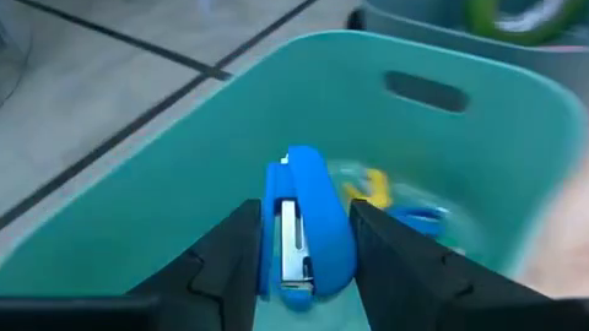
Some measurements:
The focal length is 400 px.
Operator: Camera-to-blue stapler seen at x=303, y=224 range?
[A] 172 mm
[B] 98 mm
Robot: B
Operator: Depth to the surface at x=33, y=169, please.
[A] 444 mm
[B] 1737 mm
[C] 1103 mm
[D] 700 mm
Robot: B
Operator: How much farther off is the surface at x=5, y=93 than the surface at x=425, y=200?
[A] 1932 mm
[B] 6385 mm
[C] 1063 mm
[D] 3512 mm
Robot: A
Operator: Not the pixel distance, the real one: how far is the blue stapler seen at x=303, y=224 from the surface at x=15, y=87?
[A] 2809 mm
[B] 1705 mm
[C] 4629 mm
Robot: A
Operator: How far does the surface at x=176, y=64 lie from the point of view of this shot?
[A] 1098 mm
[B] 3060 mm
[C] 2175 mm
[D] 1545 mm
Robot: C
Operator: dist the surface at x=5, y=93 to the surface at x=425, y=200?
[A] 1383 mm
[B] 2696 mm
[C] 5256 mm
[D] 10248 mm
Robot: B
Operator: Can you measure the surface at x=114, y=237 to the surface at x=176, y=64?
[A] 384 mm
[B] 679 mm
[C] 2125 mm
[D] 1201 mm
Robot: C
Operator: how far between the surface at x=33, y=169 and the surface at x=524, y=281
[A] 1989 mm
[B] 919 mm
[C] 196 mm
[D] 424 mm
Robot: A
